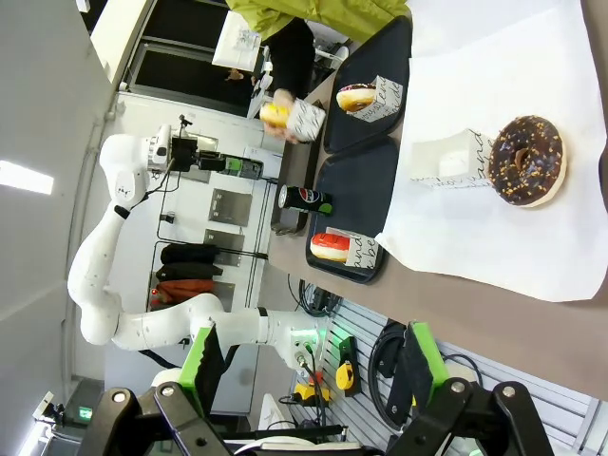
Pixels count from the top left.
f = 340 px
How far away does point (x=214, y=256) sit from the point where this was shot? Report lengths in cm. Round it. 410
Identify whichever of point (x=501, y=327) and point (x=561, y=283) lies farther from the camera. point (x=501, y=327)
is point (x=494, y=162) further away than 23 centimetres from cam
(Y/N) Y
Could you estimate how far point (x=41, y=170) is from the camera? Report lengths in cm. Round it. 228
